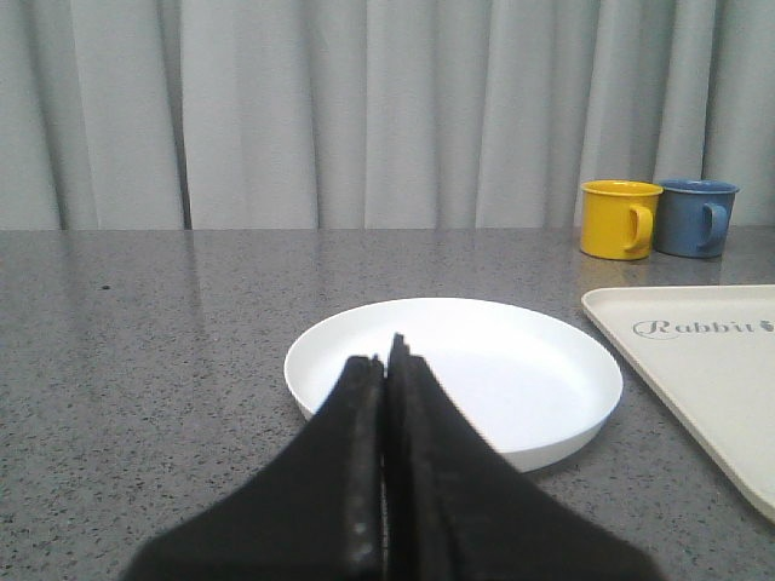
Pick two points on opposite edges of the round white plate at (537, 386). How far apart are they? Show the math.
Physical size ≈ 18.3 cm
Edges: (301, 334), (610, 410)
Size in the image = √((610 - 301)² + (410 - 334)²) = 318 px
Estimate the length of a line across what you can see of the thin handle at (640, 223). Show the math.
Physical size ≈ 4.4 cm
Edges: (637, 250), (642, 206)
Size in the image = √((642 - 637)² + (250 - 206)²) = 44 px
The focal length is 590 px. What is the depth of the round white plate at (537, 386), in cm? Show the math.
Distance from the camera = focal length · physical size / size in the image = 590 · 18.3 / 318 = 34.0 cm
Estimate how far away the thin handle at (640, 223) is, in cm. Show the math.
Distance from the camera = focal length · physical size / size in the image = 590 · 4.4 / 44 = 59.0 cm
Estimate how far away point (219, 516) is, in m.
0.063
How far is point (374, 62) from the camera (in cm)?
66.0
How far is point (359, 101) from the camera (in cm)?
68.7
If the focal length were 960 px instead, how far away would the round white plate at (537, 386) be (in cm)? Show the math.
Distance from the camera = focal length · physical size / size in the image = 960 · 18.3 / 318 = 55.2 cm
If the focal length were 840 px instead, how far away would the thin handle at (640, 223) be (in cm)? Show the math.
Distance from the camera = focal length · physical size / size in the image = 840 · 4.4 / 44 = 84.0 cm
